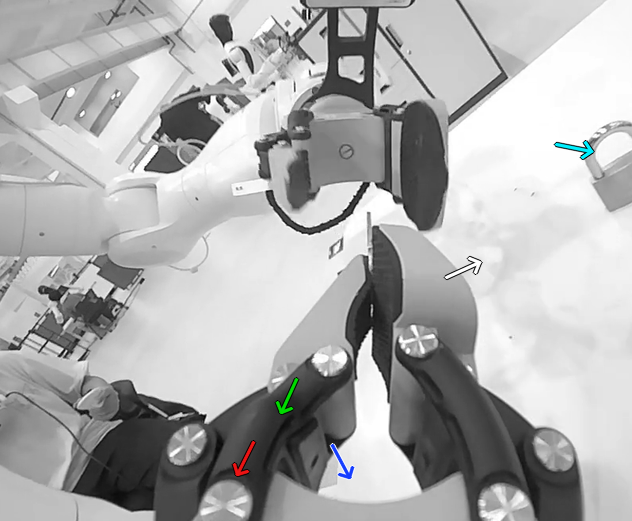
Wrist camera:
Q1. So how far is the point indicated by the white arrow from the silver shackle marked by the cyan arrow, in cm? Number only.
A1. 12.6

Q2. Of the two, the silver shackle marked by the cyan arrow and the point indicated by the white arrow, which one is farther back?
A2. point indicated by the white arrow

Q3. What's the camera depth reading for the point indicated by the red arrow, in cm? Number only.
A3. 6.4

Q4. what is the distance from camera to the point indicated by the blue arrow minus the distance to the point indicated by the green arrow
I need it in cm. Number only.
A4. 22.2

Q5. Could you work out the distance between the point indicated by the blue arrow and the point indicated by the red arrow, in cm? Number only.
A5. 27.7

